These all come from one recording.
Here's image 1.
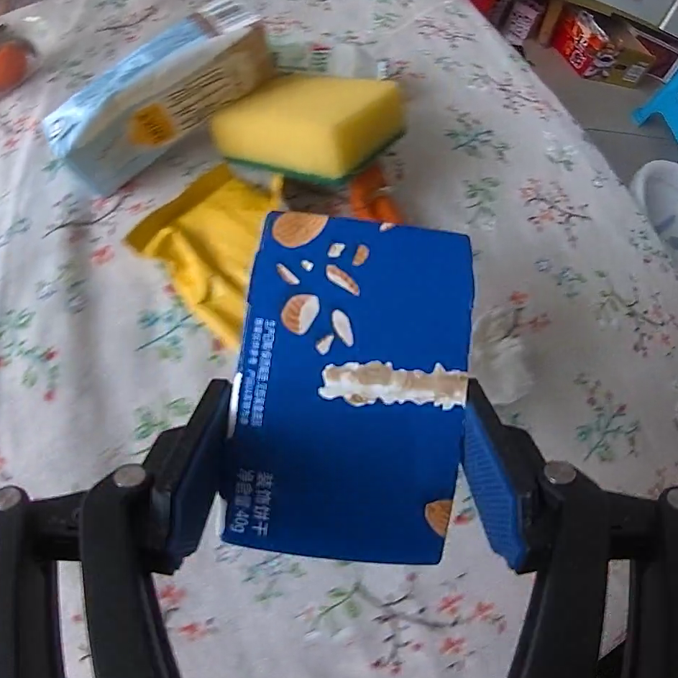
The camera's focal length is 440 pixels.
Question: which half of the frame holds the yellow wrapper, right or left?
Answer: Left.

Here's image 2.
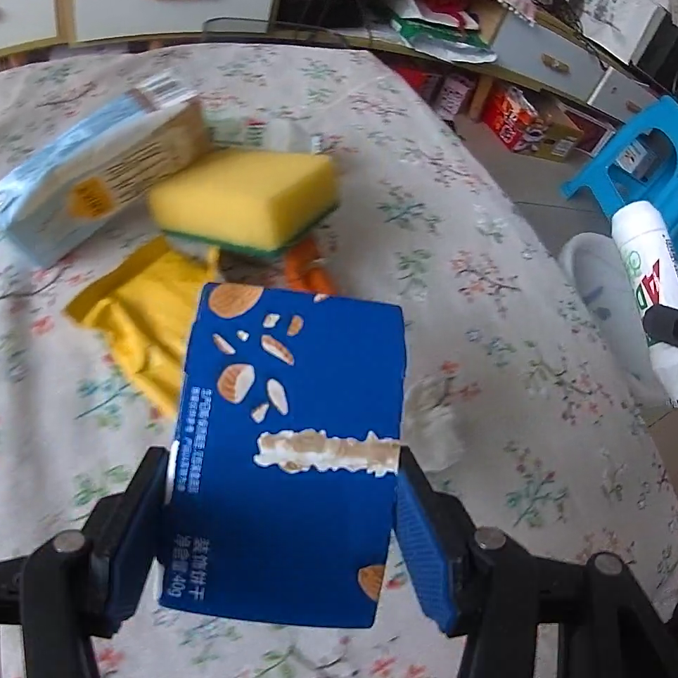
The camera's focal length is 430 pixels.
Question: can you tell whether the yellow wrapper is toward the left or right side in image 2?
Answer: Left.

